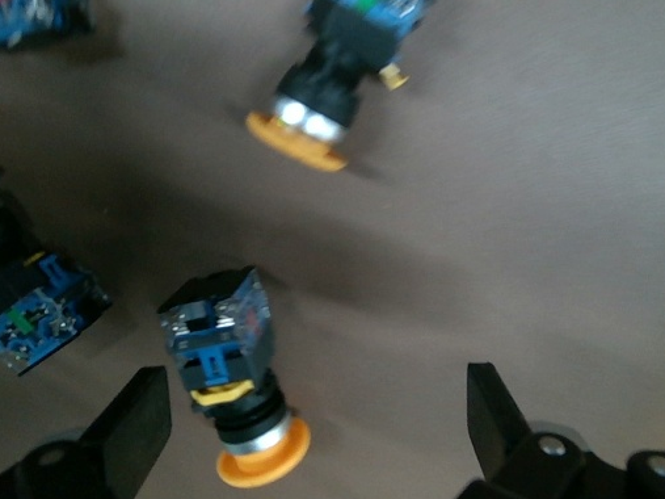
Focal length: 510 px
In the photo, the yellow button near (239,385) is found to the left of the gripper.
In my own camera frame, to point at the yellow button near (239,385) I have to go down.
